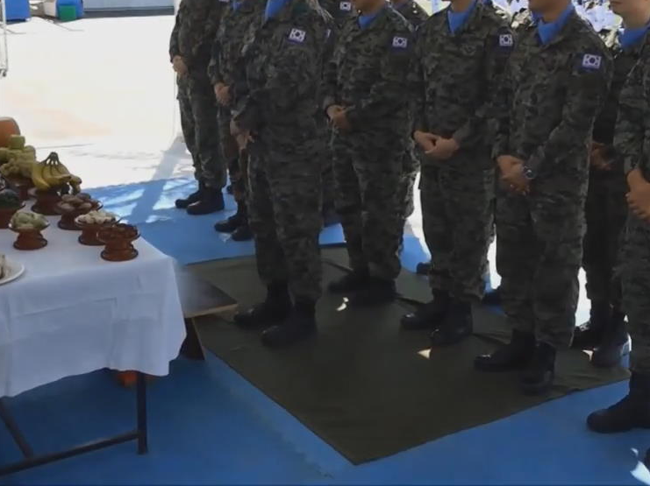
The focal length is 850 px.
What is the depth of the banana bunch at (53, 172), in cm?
310.7
